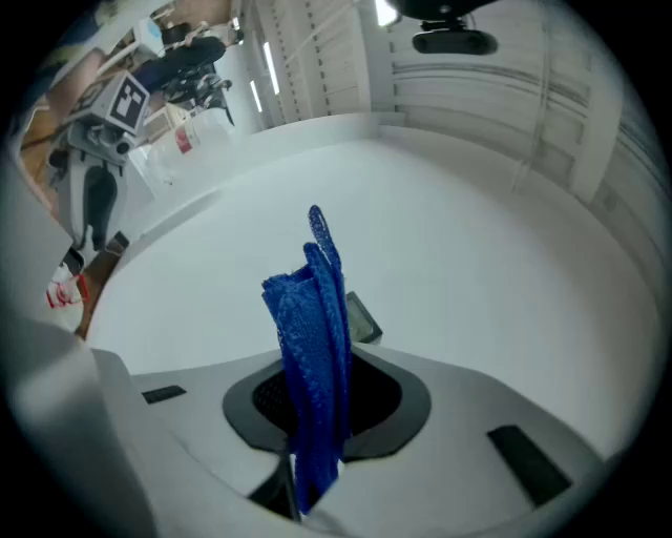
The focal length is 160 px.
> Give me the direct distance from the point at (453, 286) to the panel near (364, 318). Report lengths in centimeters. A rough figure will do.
roughly 19 cm
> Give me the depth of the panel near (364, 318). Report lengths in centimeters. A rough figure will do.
roughly 24 cm
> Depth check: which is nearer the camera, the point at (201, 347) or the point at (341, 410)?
the point at (341, 410)
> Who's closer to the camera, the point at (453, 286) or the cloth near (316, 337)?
the cloth near (316, 337)
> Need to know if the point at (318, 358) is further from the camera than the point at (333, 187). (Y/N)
N
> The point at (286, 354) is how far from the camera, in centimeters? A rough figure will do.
roughly 7 cm
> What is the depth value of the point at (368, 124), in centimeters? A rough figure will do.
roughly 121 cm
